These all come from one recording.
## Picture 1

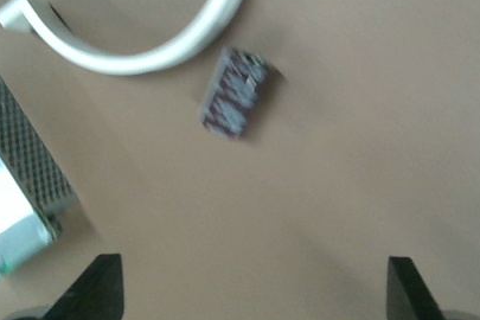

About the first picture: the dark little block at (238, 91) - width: 1.2 in
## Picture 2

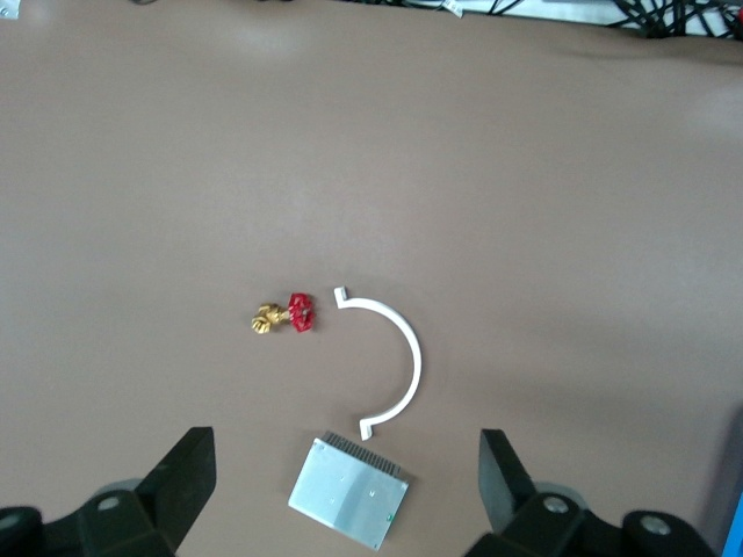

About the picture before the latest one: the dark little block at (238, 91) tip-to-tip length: 1.9 in
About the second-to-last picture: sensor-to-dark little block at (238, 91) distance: 10.3 in
